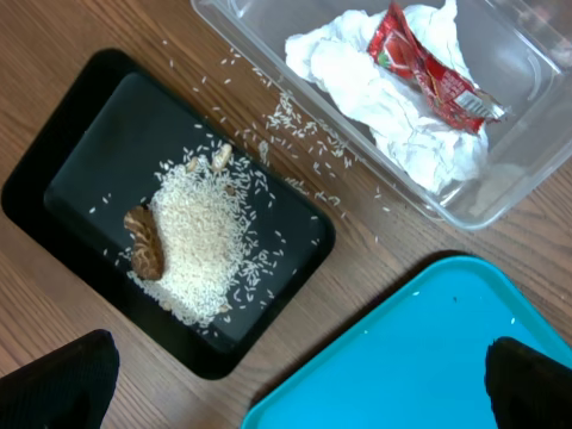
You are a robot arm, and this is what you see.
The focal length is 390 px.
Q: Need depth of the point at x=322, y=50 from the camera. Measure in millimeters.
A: Around 312 mm.
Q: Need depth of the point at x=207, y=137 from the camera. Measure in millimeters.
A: Around 372 mm.
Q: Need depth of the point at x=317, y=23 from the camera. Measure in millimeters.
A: Around 356 mm.
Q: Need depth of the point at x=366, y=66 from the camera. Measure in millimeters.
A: Around 309 mm.
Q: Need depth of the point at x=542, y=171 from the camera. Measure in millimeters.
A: Around 246 mm.
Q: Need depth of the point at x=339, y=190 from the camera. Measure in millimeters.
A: Around 360 mm.
